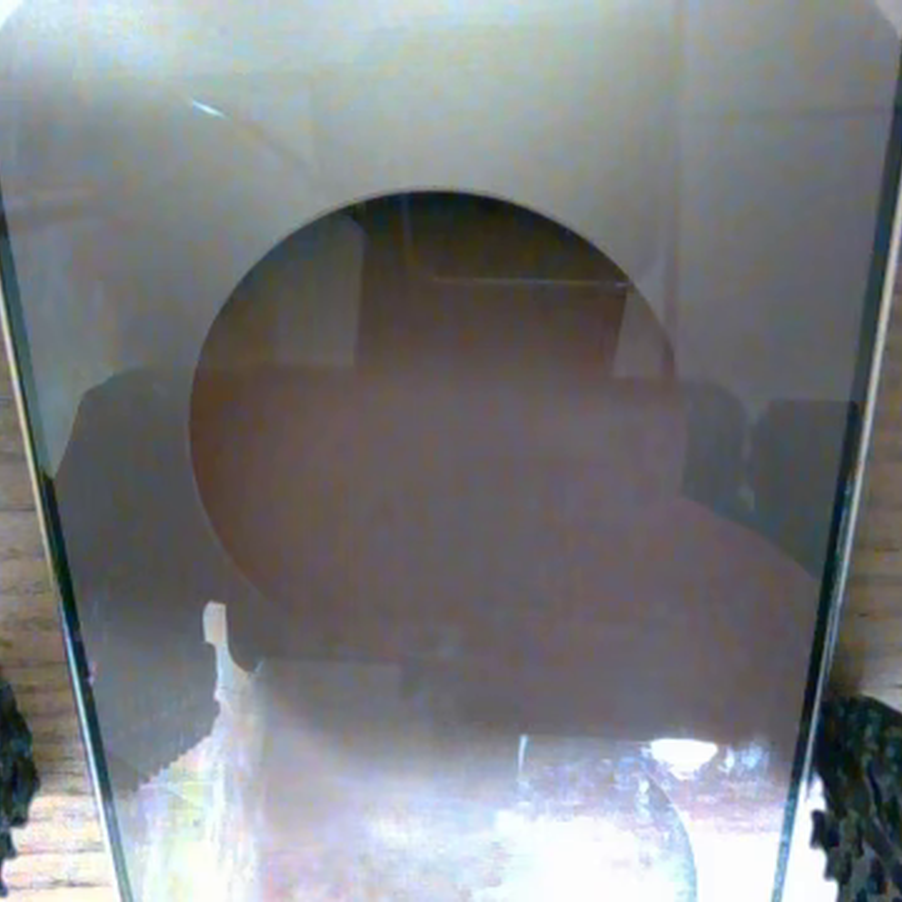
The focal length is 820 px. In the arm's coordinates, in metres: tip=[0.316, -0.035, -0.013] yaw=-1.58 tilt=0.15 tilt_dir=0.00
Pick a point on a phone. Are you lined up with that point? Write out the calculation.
Phone: pixel (447, 251)
Where the gripper would land: (431, 740)
Gap right in the picture ≈ 0.001 m
Gap up in the picture ≈ 0.056 m
Picture right, in the arm's axes = (cos(yaw), sin(yaw)) = (cos(-1.58), sin(-1.58)) = (-0.009, -1.000)
Picture up, in the arm's axes = (-sin(yaw), cos(yaw)) = (1.000, -0.009)
Move = gap right · picture right + gap up · picture up = 0.001 · (-0.009, -1.000) + 0.056 · (1.000, -0.009) = (0.056, -0.002) m
New position = tip + move = (0.316, -0.035) + (0.056, -0.002) = (0.372, -0.037) m
Distance to move = √(0.056² + (-0.002)²) = 0.056 m
Lined up (within 0.02 m)? 0.056 ≥ 0.02, so no
